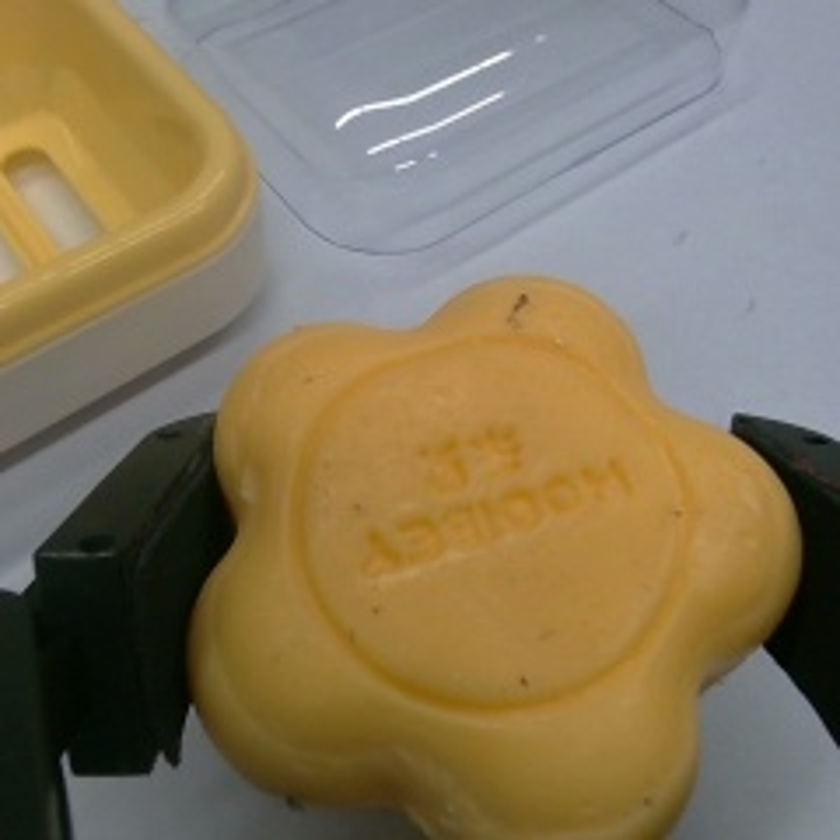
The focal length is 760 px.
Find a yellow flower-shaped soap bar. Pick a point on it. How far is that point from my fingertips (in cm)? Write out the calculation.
Where the fingertips would meet: at (471, 471), depth ≈ 11.4 cm
Yellow flower-shaped soap bar: at (505, 568), depth ≈ 6.0 cm
Forward = object depth - fingertip depth = 6.0 - 11.4 = -5.4 cm
Right of the fingertips ≈ -0.2 cm
Down from the fingertips ≈ 0.4 cm
Distance = √(forward² + right² + down²) = √((-5.4)² + (-0.2)² + 0.4²) = 5.4 cm
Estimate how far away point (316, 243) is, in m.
0.17
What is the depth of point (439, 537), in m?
0.06
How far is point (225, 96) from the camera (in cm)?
18.9
